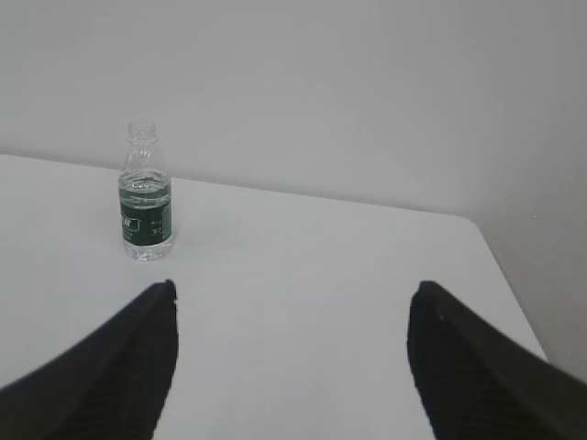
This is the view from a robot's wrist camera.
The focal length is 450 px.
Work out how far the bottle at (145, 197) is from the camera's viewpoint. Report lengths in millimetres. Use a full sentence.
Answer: The bottle at (145, 197) appears at a camera distance of 525 millimetres.
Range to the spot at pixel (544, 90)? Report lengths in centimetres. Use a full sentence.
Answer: The distance from the camera to the spot at pixel (544, 90) is 66.0 centimetres.
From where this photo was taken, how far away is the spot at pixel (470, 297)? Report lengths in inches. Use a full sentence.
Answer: In camera coordinates, the spot at pixel (470, 297) has a depth of 23.0 inches.
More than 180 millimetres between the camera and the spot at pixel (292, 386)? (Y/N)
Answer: Y
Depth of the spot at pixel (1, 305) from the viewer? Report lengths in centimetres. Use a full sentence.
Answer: Relative to the camera, the spot at pixel (1, 305) sits at a depth of 48.0 centimetres.
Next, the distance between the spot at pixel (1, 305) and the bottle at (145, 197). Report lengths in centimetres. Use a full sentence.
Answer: The distance of the spot at pixel (1, 305) from the bottle at (145, 197) is about 18.4 centimetres.
